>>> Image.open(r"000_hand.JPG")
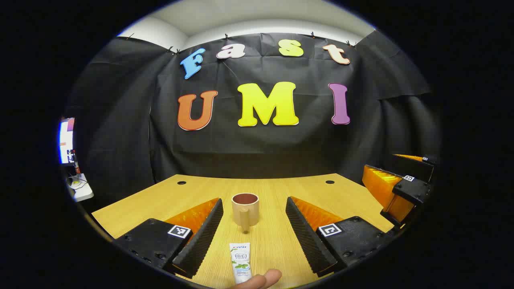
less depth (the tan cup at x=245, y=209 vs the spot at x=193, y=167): The tan cup at x=245, y=209
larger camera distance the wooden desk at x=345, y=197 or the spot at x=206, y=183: The spot at x=206, y=183
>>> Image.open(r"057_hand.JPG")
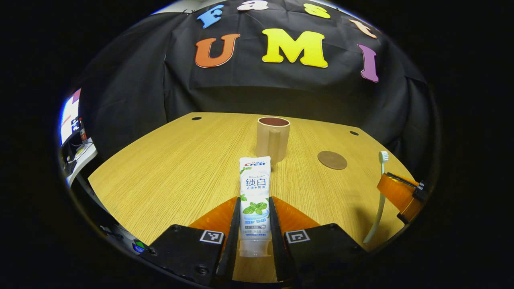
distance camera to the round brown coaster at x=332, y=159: 0.304 meters
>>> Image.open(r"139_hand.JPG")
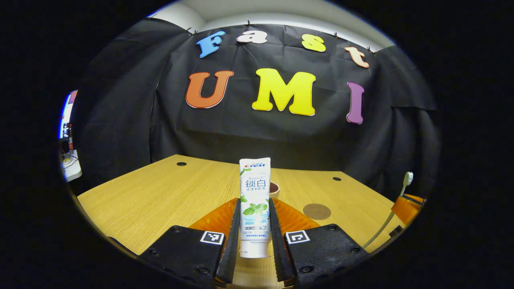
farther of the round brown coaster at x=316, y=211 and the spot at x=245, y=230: The round brown coaster at x=316, y=211
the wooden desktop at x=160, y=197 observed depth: 0.259 meters
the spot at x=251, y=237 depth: 0.102 meters
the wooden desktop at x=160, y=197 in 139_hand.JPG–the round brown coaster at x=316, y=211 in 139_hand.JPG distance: 0.445 meters
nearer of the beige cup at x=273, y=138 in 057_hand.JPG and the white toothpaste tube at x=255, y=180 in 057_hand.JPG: The white toothpaste tube
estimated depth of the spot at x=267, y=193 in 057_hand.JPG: 0.134 meters
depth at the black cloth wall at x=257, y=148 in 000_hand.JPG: 0.682 meters
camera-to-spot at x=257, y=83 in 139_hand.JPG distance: 0.615 meters
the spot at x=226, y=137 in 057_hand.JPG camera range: 0.394 meters
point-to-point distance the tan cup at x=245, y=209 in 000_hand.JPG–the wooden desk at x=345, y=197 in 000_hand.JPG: 0.426 meters
